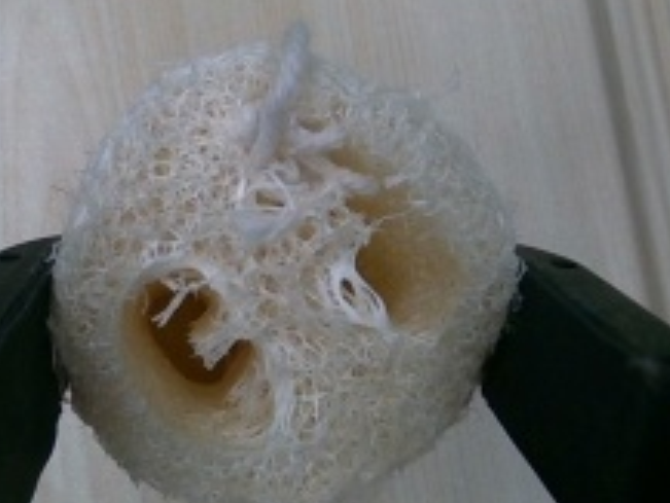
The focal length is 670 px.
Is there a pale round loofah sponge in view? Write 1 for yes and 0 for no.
1

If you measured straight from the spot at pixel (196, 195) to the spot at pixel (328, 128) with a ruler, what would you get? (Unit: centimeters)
about 1.6 centimetres

